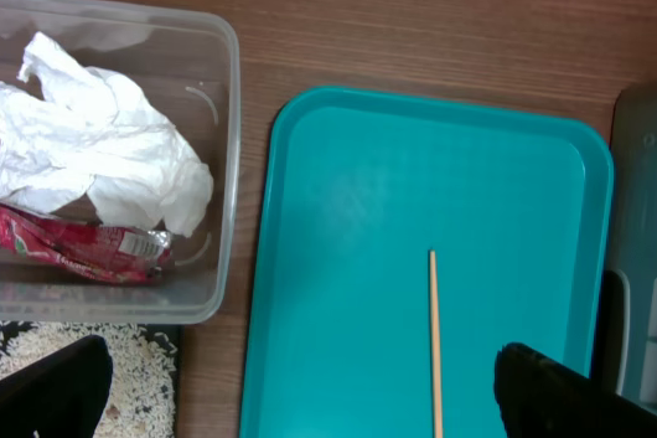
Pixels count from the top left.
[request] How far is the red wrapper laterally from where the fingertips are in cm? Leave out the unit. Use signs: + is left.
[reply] 14.9
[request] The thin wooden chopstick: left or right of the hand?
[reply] right
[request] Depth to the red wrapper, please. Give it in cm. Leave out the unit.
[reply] 30.8
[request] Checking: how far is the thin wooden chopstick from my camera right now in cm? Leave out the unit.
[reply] 35.3
